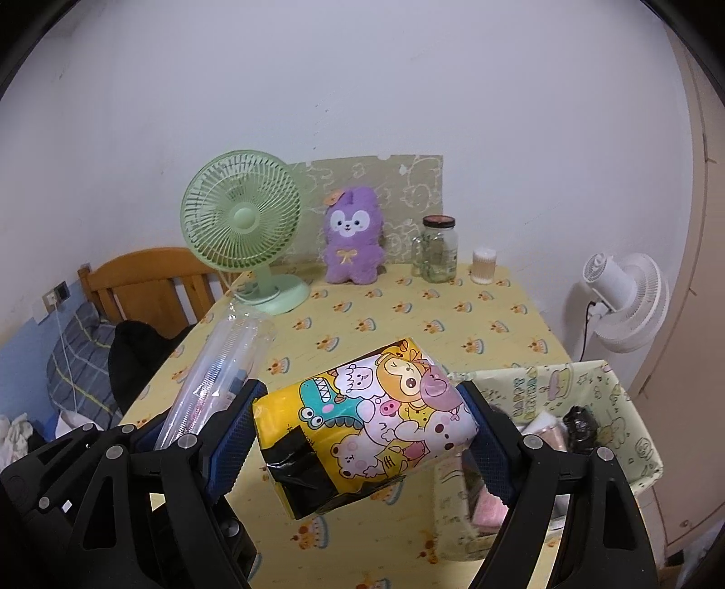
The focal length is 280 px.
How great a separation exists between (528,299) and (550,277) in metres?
0.272

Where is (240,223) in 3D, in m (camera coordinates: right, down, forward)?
(-0.189, -0.139, 0.400)

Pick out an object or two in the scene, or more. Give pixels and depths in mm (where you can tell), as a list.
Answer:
- counter (408, 317): 498 mm
- cartoon-printed tissue pack (367, 421): 92 mm
- fabric basket (635, 426)

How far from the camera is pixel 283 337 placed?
1.564 feet

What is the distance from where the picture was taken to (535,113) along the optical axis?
0.456 meters

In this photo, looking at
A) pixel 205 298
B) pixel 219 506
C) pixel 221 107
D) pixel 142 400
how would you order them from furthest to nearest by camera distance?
pixel 205 298 > pixel 221 107 > pixel 142 400 > pixel 219 506

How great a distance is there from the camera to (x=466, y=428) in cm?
8.4

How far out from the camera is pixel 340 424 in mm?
92

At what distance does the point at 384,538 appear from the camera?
19.0cm

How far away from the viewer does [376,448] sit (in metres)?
0.085

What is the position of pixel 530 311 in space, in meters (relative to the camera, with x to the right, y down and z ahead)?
(0.335, 0.001, 0.476)

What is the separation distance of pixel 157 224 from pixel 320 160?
1.877 ft

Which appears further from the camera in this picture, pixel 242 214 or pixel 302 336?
pixel 302 336

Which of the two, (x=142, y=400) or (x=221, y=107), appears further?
(x=221, y=107)

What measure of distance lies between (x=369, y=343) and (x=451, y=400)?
1.156 feet

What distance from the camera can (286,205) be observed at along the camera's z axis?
439 mm

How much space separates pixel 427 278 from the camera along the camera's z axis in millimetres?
610

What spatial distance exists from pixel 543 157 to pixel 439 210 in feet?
1.076
